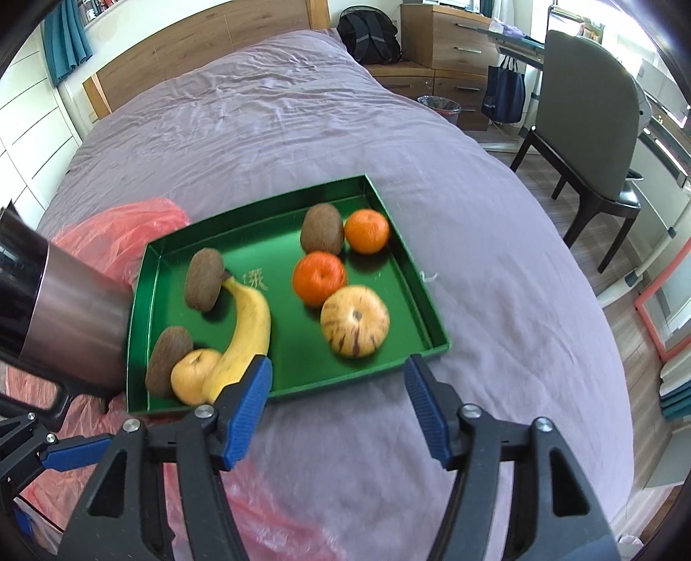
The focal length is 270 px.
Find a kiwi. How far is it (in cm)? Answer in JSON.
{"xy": [322, 226], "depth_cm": 25.0}
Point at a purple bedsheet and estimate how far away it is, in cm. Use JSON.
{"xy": [281, 115], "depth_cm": 48.3}
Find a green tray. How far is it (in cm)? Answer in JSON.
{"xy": [258, 236], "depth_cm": 29.6}
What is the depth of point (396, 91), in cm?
110.9
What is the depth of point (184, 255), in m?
0.30
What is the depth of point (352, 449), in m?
0.17
